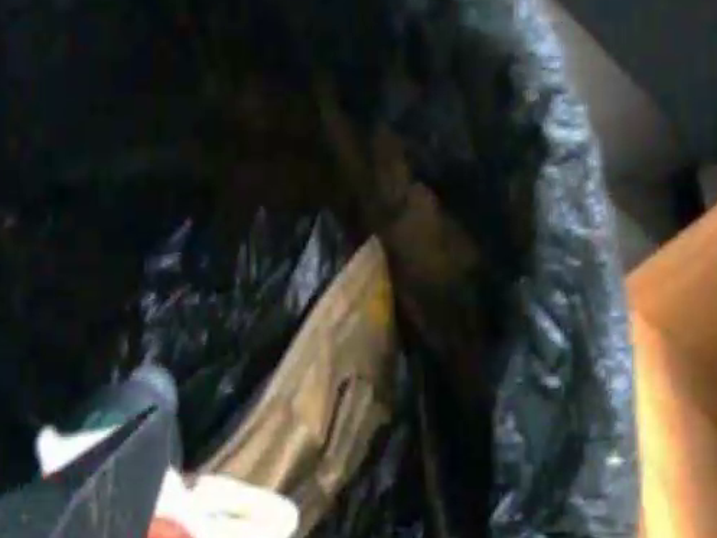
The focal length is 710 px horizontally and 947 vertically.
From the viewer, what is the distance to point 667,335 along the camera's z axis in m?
0.82

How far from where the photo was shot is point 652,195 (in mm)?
1098

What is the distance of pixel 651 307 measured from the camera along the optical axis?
2.602 ft

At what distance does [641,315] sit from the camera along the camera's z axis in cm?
79.4

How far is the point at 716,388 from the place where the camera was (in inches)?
34.38
